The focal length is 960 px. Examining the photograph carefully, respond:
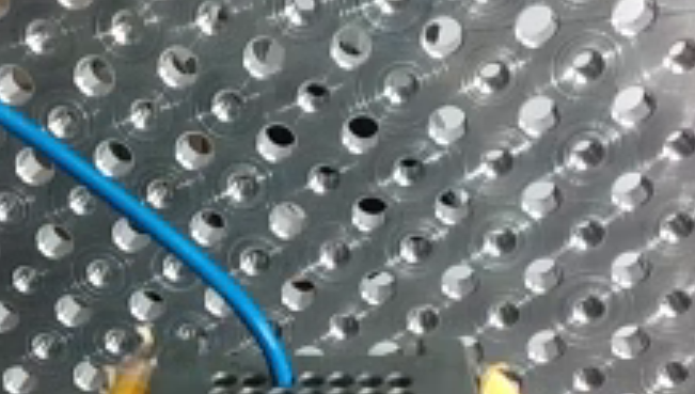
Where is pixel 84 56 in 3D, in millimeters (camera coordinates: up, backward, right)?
(32, -223, -61)

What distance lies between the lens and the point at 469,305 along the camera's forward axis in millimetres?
241

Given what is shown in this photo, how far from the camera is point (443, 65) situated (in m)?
0.219

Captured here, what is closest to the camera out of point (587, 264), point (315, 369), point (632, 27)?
point (315, 369)

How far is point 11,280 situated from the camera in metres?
0.245

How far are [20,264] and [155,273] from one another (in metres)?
0.035

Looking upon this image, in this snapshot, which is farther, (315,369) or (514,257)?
(514,257)

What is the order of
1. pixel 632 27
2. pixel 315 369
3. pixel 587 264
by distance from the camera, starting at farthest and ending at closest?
pixel 587 264 → pixel 632 27 → pixel 315 369

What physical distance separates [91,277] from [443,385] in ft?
0.482

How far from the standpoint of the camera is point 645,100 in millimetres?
220

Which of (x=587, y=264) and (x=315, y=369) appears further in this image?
(x=587, y=264)

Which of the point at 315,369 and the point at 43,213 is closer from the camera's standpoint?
the point at 315,369

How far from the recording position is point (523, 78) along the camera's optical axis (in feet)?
0.720

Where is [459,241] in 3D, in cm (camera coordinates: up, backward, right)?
(-1.1, -23.5, 2.7)

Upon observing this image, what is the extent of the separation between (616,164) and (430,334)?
61 mm

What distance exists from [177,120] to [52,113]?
0.030 m

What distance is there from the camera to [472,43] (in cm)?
21.7

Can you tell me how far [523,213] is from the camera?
23.1 cm

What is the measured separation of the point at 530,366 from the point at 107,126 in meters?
0.121

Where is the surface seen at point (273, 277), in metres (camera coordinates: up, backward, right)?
(-0.020, -0.241, -0.019)

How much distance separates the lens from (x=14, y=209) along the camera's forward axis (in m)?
0.238

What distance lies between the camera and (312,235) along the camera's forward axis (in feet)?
0.775

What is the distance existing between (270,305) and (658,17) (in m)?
0.112
